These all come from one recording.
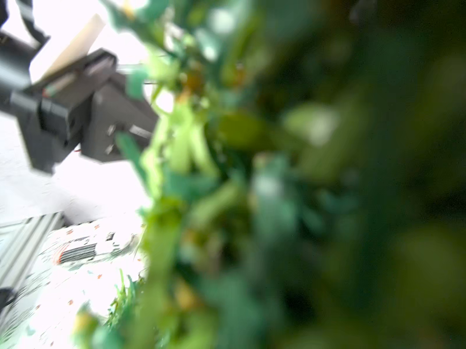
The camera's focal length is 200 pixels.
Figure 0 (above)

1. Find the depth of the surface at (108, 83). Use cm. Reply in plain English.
Measured from the camera, the surface at (108, 83) is 13.3 centimeters away.
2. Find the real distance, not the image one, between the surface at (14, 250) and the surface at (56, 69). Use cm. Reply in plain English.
Between the surface at (14, 250) and the surface at (56, 69), the distance is 58.6 centimeters.
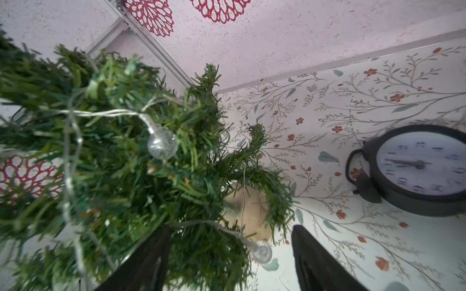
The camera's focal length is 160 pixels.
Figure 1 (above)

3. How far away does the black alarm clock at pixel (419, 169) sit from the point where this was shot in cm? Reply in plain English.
The distance from the camera to the black alarm clock at pixel (419, 169) is 17.6 centimeters.
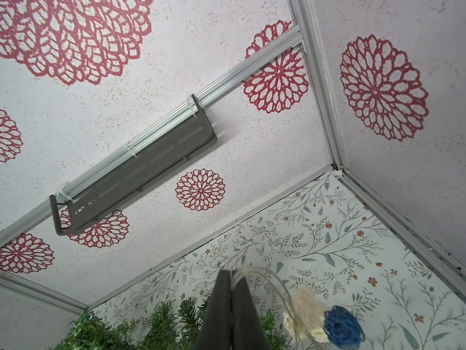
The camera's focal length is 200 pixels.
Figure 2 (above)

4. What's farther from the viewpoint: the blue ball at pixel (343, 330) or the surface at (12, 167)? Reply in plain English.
Of the blue ball at pixel (343, 330) and the surface at (12, 167), the more distant from the viewpoint is the surface at (12, 167).
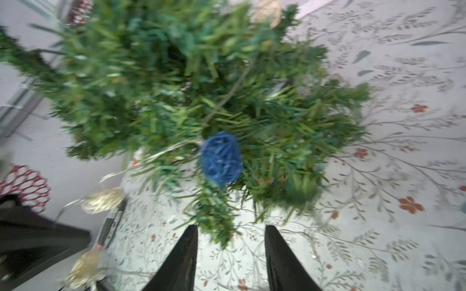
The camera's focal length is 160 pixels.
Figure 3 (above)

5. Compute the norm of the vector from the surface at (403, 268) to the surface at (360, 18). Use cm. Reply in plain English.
In the real scene, the surface at (403, 268) and the surface at (360, 18) are separated by 41.5 centimeters, point to point.
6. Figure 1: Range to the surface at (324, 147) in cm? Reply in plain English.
In camera coordinates, the surface at (324, 147) has a depth of 28.1 centimeters.
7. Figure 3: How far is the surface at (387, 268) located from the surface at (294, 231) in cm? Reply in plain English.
Measured point to point, the surface at (387, 268) and the surface at (294, 231) are 10.5 centimeters apart.
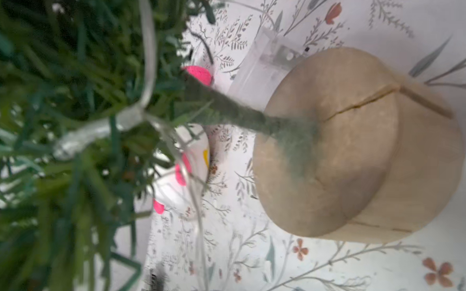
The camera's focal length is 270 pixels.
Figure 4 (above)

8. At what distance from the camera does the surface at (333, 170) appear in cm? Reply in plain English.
The surface at (333, 170) is at a depth of 12.9 centimeters.
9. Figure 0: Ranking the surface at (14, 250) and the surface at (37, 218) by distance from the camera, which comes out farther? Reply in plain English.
Of the pair the surface at (14, 250) and the surface at (37, 218), the one farther out is the surface at (37, 218).
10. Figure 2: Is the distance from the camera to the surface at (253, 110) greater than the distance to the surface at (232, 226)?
No
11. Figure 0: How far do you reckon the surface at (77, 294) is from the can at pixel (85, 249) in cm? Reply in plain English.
The estimated distance from the can at pixel (85, 249) to the surface at (77, 294) is 8.2 centimeters.
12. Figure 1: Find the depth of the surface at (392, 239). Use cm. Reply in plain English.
Along the camera's viewing axis, the surface at (392, 239) is 18.1 centimeters out.
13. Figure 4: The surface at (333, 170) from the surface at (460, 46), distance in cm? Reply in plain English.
A straight line from the surface at (333, 170) to the surface at (460, 46) would be 8.6 centimeters long.
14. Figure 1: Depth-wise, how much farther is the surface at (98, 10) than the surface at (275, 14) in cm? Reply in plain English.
The difference in camera distance, the surface at (98, 10) minus the surface at (275, 14), is 15.7 centimeters.
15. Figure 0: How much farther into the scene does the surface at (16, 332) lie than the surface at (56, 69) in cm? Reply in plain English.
The depth of the surface at (16, 332) minus the depth of the surface at (56, 69) comes out to 21.3 centimeters.
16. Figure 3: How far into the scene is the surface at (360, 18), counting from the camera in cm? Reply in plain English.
The surface at (360, 18) is at a depth of 34.1 centimeters.
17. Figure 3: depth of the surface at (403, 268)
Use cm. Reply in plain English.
Seen from the camera, the surface at (403, 268) lies at a depth of 17.9 centimeters.
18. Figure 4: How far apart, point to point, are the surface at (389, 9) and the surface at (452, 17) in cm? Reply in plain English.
Measured in 3D, the distance from the surface at (389, 9) to the surface at (452, 17) is 3.9 centimeters.
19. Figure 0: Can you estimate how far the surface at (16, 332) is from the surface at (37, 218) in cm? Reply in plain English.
The surface at (37, 218) and the surface at (16, 332) sit about 30.7 centimeters from each other.
